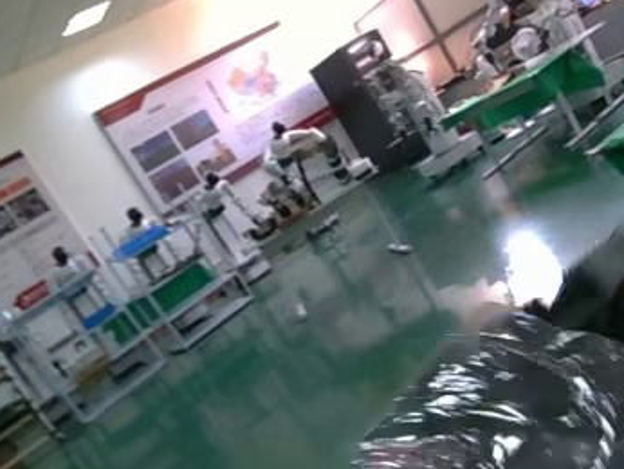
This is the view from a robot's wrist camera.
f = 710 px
<question>How far is the surface at (244,174) from me, looking through this camera?</question>
<answer>25.3 ft.</answer>
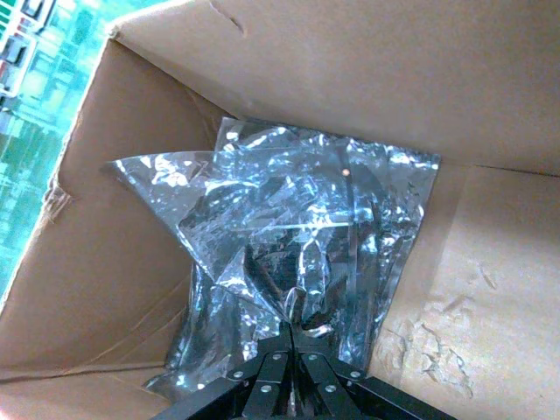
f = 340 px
<question>How far is the surface at (435,202) from me, looking through this camera?</question>
<answer>0.7 ft.</answer>
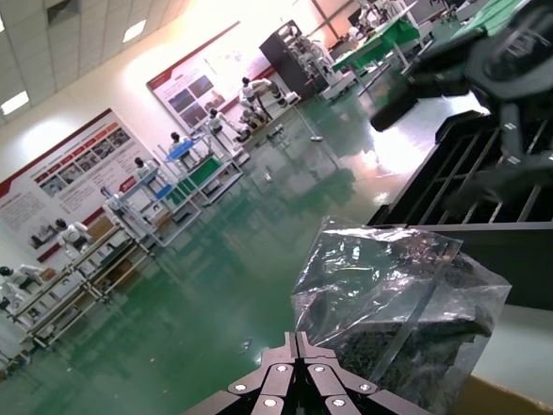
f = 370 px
<question>How far is the surface at (141,242) from me, looking through this camera?</question>
<answer>19.2 ft.</answer>
